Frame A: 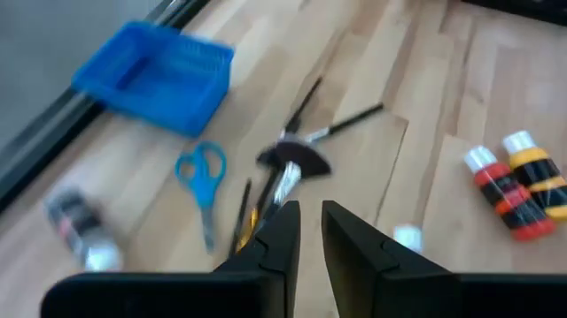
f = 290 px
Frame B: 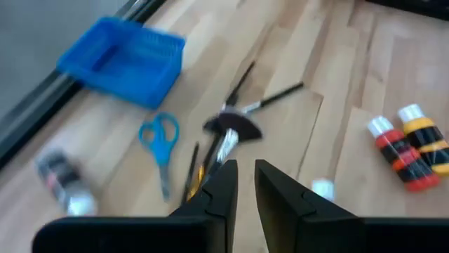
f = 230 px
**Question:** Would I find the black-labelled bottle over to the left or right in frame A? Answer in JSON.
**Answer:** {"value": "right"}

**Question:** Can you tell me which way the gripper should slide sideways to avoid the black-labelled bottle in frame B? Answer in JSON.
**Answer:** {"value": "left"}

